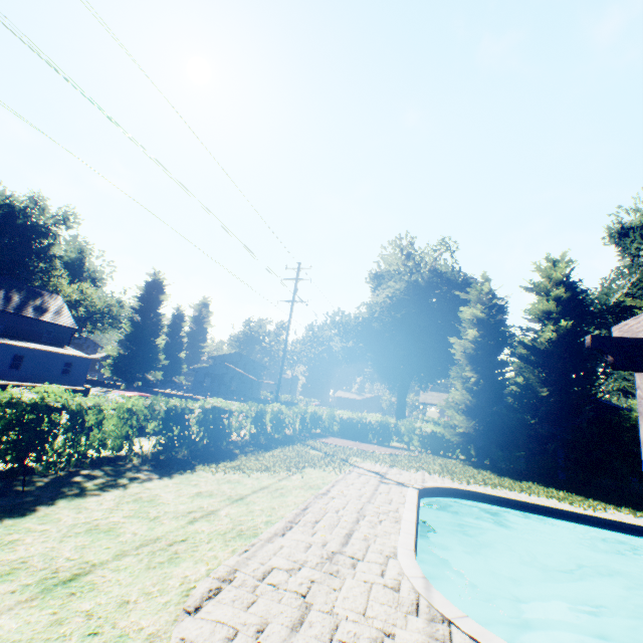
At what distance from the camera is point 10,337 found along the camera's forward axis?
3484 cm

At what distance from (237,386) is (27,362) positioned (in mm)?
32060

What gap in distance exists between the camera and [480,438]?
1973 centimetres

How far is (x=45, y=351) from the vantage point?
34.8 meters

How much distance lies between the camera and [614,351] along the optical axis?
1584 mm

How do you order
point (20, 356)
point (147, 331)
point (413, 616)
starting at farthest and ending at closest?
point (147, 331) > point (20, 356) > point (413, 616)

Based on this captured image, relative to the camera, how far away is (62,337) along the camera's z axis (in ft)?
135

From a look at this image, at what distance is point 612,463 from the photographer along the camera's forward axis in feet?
56.5

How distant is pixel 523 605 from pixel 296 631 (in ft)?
35.8

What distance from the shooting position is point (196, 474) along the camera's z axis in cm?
902

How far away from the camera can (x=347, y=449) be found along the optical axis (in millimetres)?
17766

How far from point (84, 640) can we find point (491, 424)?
67.1ft

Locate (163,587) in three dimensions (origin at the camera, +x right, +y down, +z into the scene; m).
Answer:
(-1.97, 3.31, 4.00)

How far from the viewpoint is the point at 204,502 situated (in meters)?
7.00

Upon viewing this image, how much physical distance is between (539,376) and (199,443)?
67.9 feet

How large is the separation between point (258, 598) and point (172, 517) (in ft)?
9.22

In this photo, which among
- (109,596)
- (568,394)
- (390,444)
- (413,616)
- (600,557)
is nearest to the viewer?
(109,596)

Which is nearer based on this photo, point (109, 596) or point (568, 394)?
point (109, 596)

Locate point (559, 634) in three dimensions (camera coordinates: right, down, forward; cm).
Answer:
(659, 868, 891)

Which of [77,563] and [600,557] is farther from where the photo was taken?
[600,557]

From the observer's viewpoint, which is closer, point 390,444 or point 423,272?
point 390,444

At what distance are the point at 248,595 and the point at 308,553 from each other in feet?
5.17

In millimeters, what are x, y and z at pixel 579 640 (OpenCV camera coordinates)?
(7007, 8674, 8742)
